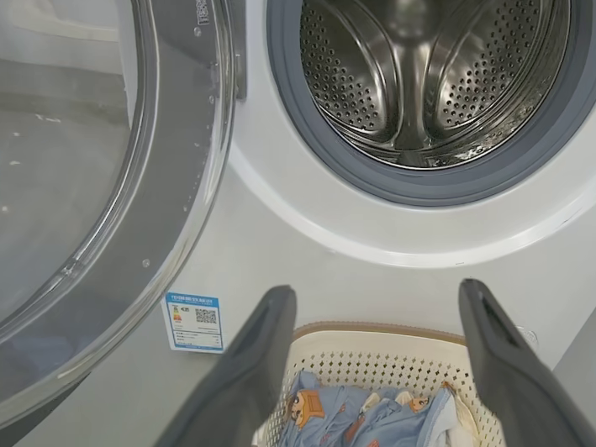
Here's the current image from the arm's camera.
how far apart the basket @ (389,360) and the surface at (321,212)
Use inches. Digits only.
8.6

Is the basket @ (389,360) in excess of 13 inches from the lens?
yes

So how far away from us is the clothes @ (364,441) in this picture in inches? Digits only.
17.9

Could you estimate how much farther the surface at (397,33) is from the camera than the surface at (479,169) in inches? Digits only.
6.7

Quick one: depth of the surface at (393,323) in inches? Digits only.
20.8

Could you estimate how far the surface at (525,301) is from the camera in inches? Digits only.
19.2

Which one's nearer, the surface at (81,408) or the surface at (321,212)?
surface at (321,212)

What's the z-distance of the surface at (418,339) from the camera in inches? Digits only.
19.9

